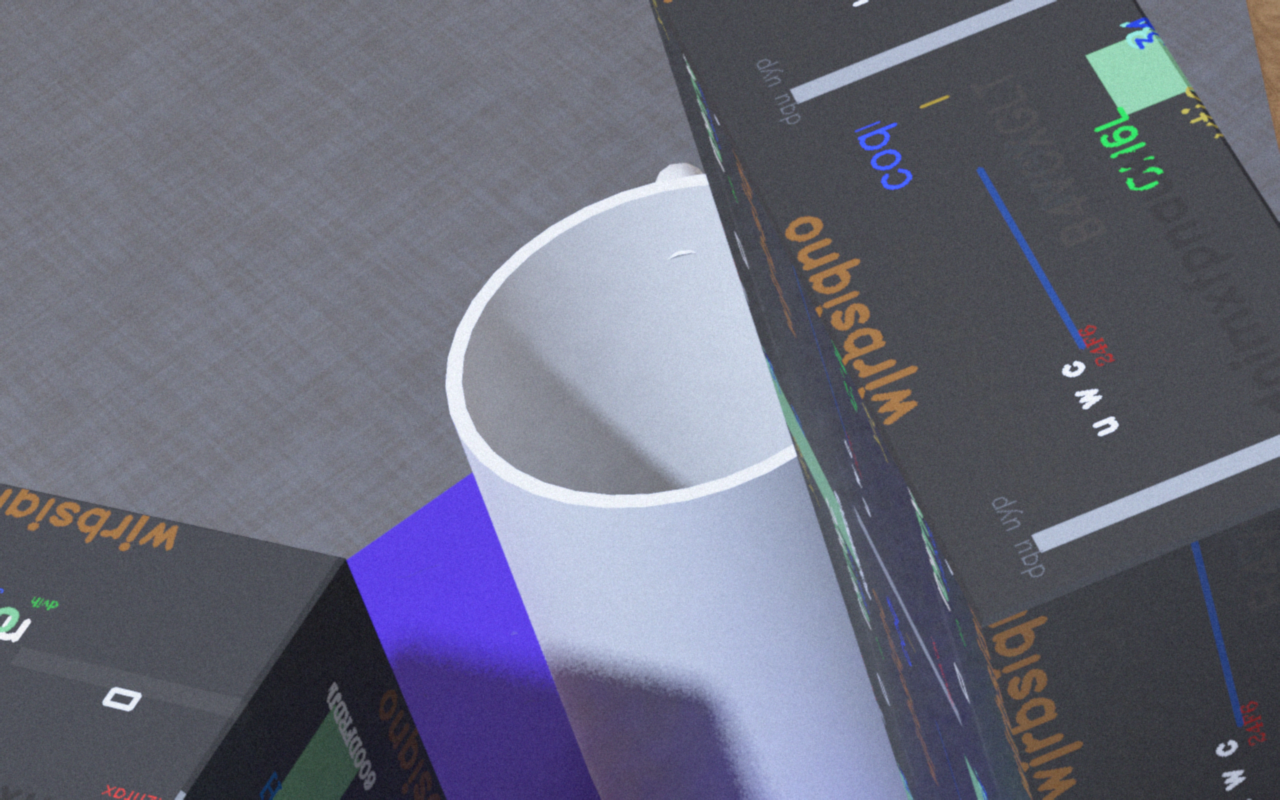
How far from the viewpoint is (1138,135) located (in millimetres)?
758

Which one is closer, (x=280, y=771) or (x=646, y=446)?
(x=280, y=771)

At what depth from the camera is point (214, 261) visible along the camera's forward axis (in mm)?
2165

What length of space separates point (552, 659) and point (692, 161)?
118.7cm

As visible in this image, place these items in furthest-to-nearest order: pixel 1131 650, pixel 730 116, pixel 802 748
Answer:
pixel 802 748 > pixel 730 116 > pixel 1131 650

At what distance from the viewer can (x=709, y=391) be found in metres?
0.992

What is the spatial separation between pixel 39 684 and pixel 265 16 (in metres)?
1.479

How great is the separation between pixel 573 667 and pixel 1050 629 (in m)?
0.257

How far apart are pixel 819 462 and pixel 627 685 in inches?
3.99

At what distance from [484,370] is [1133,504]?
0.263m

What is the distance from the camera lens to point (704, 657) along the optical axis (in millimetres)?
924

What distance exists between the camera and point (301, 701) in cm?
81.6

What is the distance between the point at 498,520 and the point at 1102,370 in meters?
0.228

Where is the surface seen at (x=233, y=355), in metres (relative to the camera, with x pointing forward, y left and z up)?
(2.119, 0.169, 0.019)

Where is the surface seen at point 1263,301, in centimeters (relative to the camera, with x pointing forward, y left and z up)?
(72.6, -8.9, 1.4)

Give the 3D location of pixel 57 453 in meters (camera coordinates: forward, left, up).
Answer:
(2.102, 0.240, -0.022)

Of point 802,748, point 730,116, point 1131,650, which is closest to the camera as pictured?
point 1131,650

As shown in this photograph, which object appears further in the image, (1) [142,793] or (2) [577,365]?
(2) [577,365]

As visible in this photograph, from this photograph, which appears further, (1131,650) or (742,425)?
(742,425)

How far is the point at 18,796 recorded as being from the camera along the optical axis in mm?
799

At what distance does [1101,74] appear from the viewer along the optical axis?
0.770 meters

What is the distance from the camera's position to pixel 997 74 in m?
0.776

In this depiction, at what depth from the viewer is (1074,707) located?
71.1 centimetres
